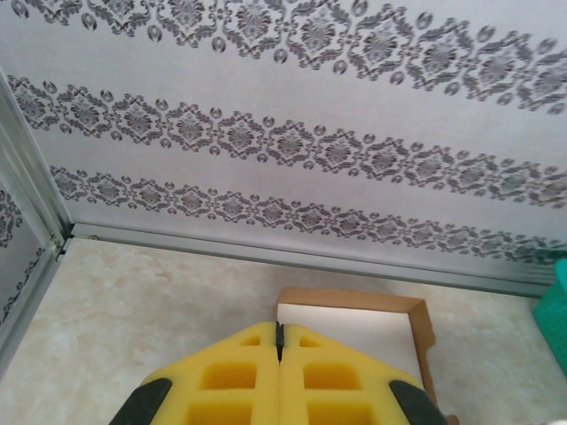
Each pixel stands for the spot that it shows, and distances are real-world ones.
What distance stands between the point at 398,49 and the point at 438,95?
0.235ft

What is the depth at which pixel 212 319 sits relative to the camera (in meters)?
0.481

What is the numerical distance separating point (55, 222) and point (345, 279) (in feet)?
1.496

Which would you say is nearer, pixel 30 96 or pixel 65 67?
pixel 65 67

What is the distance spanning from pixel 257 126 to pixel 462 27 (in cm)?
22.1

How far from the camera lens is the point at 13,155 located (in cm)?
42.1

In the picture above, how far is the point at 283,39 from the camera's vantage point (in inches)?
12.82

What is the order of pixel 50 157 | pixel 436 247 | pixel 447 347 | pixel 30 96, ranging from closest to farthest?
pixel 30 96 < pixel 50 157 < pixel 447 347 < pixel 436 247

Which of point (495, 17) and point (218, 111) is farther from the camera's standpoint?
point (218, 111)

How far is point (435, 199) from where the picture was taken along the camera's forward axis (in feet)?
1.587

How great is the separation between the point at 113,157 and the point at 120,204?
98 mm

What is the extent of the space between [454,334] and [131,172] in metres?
0.528

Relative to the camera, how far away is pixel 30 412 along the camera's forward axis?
38.2cm

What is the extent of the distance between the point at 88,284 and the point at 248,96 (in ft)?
1.119

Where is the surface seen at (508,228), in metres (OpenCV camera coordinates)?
(0.352, 0.020, 0.525)

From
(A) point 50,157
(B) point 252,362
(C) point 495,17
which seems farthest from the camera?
(A) point 50,157

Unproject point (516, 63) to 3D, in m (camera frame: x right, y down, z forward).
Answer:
(0.230, -0.147, 0.333)

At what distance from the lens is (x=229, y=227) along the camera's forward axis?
0.554 m

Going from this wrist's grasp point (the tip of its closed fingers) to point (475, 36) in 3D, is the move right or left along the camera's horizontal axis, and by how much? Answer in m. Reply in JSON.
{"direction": "right", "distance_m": 0.180}

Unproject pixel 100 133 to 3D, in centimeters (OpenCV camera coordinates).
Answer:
(-21.4, -9.9, 41.9)

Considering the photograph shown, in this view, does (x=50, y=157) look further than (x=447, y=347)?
No

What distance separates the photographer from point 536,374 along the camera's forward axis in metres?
0.508

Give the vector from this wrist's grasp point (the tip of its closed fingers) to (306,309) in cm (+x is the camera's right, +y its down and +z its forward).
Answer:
(4.1, 10.1, 40.7)

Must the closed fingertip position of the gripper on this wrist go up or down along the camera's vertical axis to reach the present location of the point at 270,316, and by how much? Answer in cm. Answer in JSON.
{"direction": "down", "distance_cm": 11.0}

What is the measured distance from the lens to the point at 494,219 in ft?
1.673

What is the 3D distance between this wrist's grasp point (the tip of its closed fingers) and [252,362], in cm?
2.3

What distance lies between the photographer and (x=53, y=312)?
45.0 centimetres
